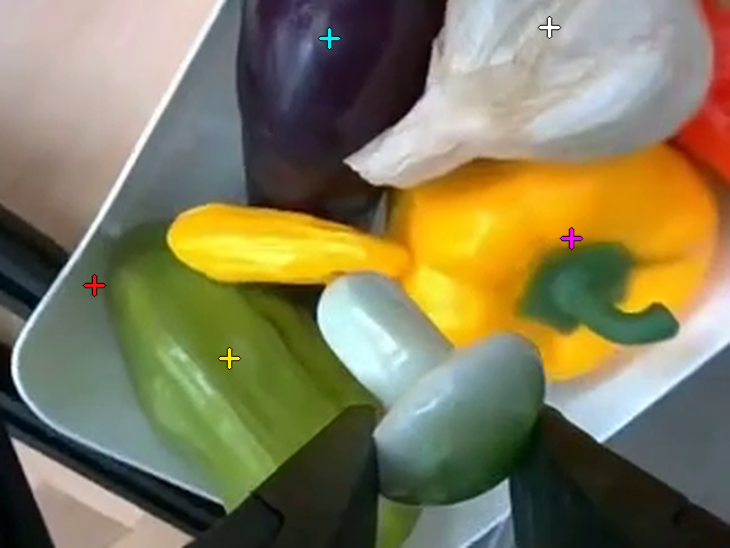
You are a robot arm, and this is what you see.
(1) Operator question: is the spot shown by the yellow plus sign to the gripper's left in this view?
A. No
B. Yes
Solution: B
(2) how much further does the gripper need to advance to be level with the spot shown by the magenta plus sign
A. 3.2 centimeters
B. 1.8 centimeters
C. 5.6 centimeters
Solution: C
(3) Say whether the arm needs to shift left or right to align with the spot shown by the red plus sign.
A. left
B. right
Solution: A
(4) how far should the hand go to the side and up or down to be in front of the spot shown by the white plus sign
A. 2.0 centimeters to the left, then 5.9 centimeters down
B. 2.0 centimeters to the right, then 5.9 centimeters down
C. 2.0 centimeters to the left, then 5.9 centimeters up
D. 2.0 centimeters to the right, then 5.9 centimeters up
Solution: D
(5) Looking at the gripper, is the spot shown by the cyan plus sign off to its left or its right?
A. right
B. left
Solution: B
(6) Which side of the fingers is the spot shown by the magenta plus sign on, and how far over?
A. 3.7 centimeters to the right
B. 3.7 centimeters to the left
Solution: A
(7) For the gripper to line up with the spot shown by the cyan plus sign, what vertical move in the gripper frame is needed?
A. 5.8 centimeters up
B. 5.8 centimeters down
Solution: A
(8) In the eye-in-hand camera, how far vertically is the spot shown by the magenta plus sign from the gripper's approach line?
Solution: 1.7 centimeters up
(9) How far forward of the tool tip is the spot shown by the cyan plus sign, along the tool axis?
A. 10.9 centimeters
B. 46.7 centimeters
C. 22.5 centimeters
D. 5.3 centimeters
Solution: D
